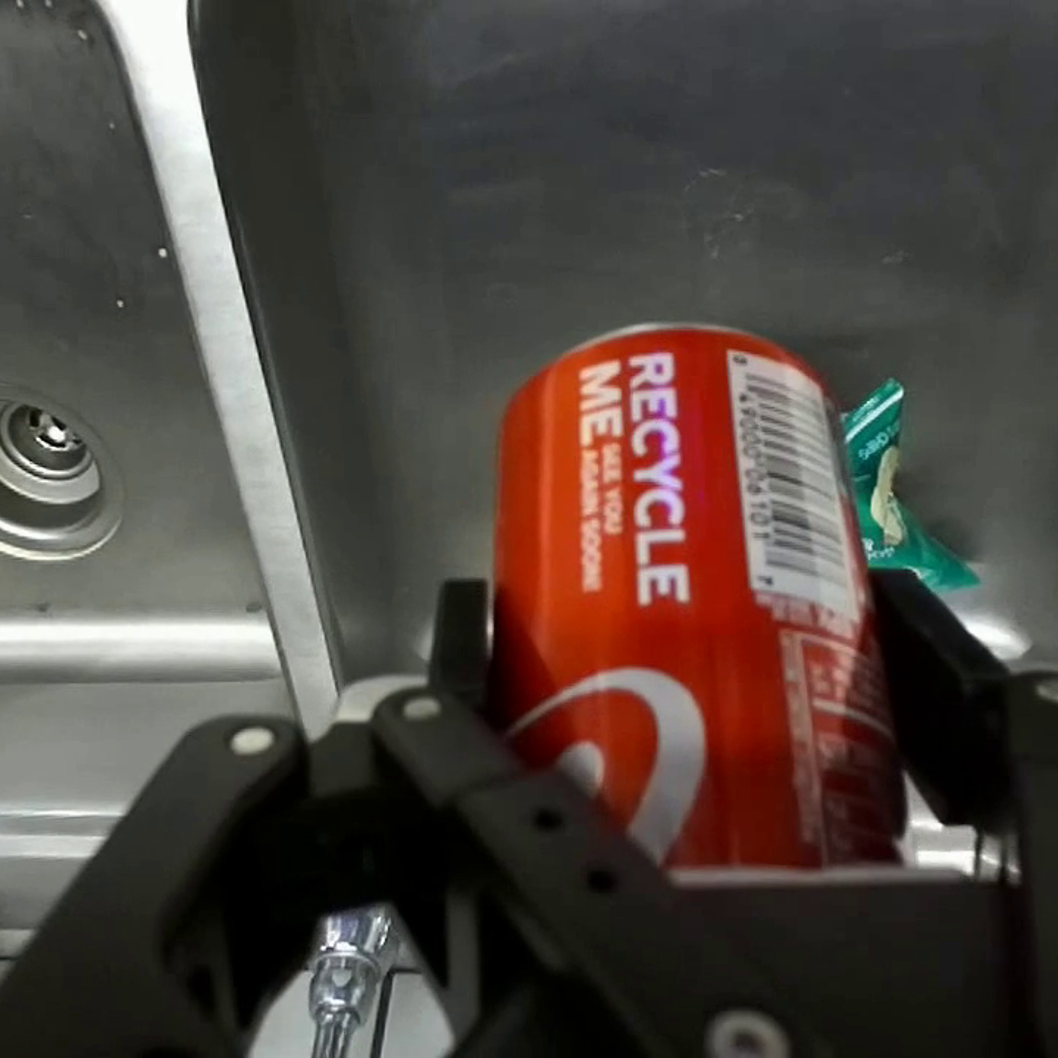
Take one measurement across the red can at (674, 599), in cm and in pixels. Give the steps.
Real span ≈ 5.1 cm
Endpoints: (495, 609), (868, 590)
Span in pixels = √((868 - 495)² + (609 - 590)²) = 373 px
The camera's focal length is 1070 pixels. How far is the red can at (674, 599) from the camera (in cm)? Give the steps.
Depth = focal length · real span / span in pixels = 1070 · 5.1 / 373 = 14.6 cm
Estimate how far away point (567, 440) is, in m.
0.155
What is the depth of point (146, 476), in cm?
58.8
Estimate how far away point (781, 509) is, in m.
0.144
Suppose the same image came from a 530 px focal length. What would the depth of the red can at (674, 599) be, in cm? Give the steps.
Depth = focal length · real span / span in pixels = 530 · 5.1 / 373 = 7.2 cm
